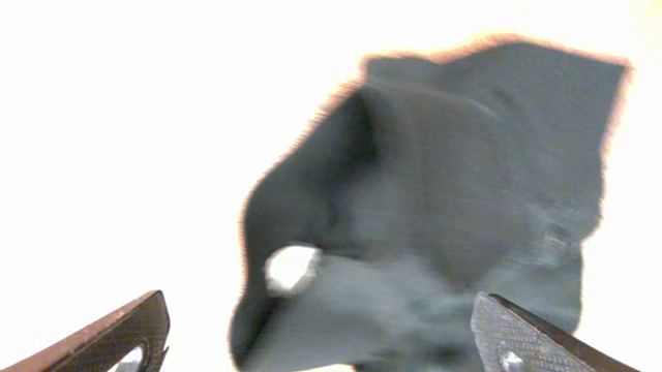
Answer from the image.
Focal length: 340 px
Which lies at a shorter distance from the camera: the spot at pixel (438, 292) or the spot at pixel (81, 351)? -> spot at pixel (81, 351)
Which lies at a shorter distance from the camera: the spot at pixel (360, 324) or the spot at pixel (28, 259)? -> spot at pixel (360, 324)
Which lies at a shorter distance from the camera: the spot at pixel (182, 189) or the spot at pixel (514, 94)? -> spot at pixel (514, 94)
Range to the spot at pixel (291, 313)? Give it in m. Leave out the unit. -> 0.235
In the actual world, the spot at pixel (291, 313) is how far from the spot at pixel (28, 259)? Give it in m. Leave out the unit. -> 0.250
